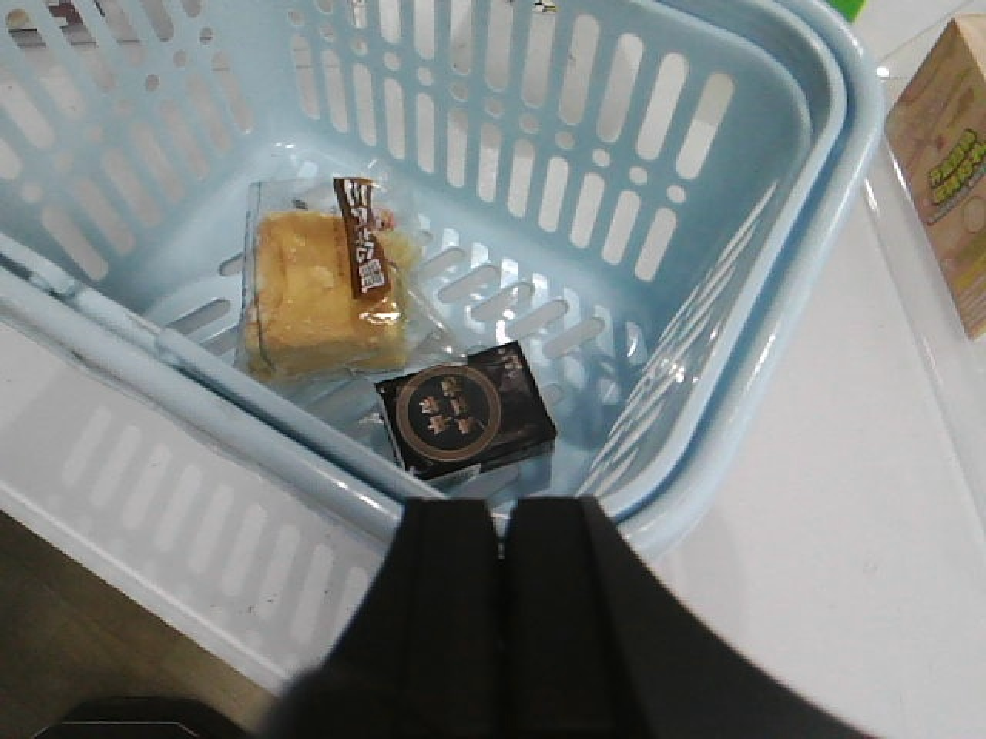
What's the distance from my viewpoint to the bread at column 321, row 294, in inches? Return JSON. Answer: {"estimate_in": 14.1}
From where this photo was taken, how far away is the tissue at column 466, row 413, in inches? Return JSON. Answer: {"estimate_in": 13.8}
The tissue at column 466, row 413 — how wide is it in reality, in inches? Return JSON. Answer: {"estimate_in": 2.9}
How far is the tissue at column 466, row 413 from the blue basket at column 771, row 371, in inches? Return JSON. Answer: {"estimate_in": 6.9}
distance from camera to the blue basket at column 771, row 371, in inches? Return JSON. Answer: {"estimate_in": 7.8}
